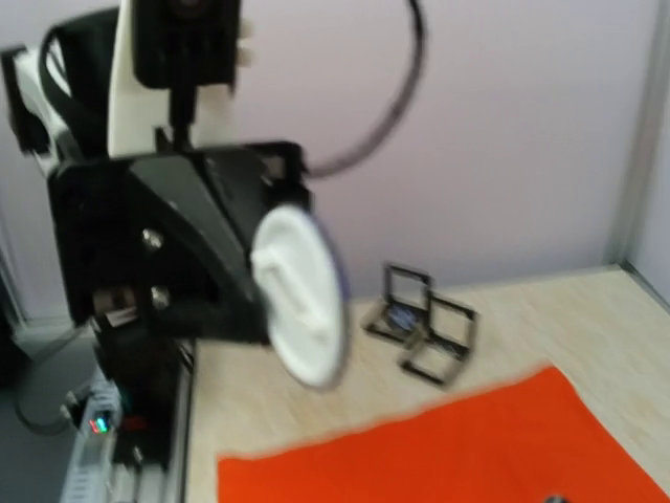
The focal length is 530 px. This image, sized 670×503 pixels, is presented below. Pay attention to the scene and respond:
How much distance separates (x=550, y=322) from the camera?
29.11 inches

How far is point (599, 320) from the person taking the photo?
73.4cm

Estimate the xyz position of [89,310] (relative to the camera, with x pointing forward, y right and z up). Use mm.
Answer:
(194, -92, -23)

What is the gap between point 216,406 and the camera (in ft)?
2.080

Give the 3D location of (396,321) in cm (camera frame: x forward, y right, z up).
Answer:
(74.7, 9.4, -9.8)

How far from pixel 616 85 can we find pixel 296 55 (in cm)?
48.3

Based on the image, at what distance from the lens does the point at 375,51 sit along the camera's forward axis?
0.671m

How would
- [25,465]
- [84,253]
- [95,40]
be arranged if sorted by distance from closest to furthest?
[84,253]
[95,40]
[25,465]

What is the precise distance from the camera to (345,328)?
0.347 feet

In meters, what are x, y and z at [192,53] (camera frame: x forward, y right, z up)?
(0.169, -0.046, 0.066)

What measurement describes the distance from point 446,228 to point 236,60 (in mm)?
682

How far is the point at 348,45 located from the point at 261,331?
604 mm

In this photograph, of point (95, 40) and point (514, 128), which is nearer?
point (95, 40)

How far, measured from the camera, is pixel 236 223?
155mm

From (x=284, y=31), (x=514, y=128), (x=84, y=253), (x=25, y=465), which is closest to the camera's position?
(x=84, y=253)

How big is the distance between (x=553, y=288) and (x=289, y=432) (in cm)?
47.8

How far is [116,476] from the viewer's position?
1.765 ft

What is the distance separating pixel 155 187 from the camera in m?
0.161

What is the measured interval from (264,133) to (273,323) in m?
0.611

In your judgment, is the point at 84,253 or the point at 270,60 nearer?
the point at 84,253

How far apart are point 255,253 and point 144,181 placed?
0.055 metres

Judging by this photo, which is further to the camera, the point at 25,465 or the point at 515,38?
the point at 515,38

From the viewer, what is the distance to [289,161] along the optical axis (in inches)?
8.55
